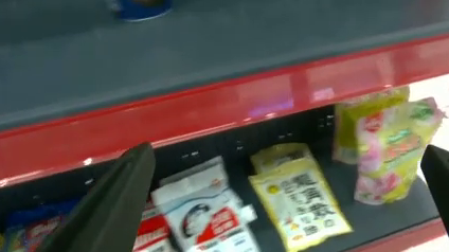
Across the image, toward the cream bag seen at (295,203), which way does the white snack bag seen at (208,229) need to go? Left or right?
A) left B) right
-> B
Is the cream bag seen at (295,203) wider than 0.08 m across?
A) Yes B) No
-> A
